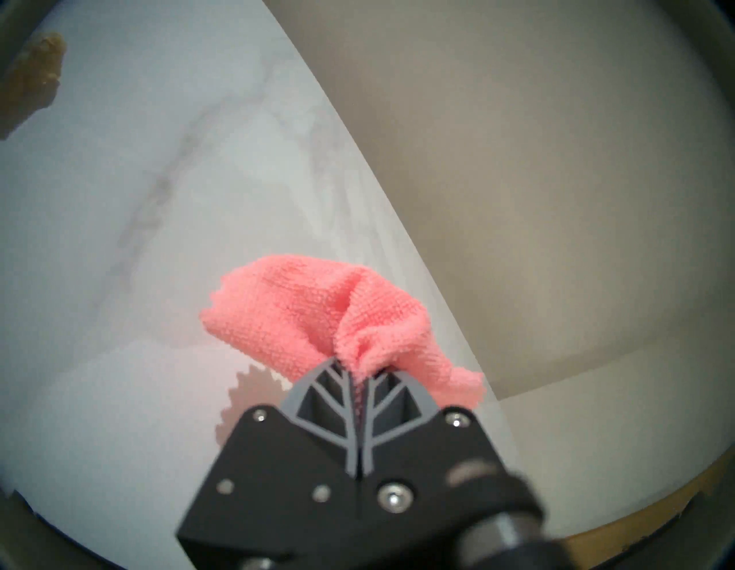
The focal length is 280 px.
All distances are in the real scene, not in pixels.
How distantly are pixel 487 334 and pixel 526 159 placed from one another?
58.2 centimetres

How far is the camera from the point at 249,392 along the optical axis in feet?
0.487

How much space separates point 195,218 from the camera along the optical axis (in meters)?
0.165

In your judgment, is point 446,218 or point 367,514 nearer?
point 367,514

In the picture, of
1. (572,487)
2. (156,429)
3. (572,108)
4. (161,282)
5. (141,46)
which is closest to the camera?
(156,429)

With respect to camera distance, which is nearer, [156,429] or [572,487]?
[156,429]

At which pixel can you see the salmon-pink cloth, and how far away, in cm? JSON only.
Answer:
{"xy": [319, 317], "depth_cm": 11.4}

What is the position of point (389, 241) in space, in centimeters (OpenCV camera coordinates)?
(4.8, -7.4, 51.4)

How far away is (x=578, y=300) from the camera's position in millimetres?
840

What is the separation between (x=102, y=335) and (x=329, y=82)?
0.834 meters

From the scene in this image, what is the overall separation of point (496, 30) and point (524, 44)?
7.7 cm

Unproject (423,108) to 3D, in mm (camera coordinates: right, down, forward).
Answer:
(160, -456, 695)

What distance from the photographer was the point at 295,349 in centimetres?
11.0

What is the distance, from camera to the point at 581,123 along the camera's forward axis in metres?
0.618

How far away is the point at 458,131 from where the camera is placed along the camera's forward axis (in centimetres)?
70.3

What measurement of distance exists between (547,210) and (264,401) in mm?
871

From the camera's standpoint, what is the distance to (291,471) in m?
0.056

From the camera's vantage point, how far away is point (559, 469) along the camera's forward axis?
2.512 ft
